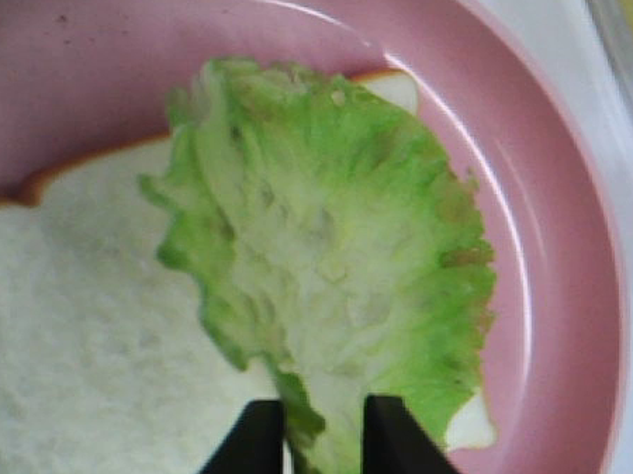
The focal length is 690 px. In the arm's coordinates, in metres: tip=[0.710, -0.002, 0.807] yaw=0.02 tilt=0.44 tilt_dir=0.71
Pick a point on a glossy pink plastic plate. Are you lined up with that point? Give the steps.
Glossy pink plastic plate: at (48, 63)
Spot straight below the gripper: (243, 377)
Error right in the image ≈ -0.043 m
Error up in the image ≈ 0.074 m
Image right, in the arm's axes = (cos(yaw), sin(yaw)) = (cos(0.02), sin(0.02)) = (1.000, 0.020)
Image up, in the arm's axes = (-sin(yaw), cos(yaw)) = (-0.020, 1.000)
Move = error right × image right + error up × image up = -0.043 × (1.000, 0.020) + 0.074 × (-0.020, 1.000) = (-0.044, 0.073) m
Goal = tip + move = (0.710, -0.002) + (-0.044, 0.073) = (0.666, 0.071) m
Distance to move = √((-0.044)² + 0.073²) = 0.085 m
Lined up (within 0.02 m)? 0.085 ≥ 0.02, so no
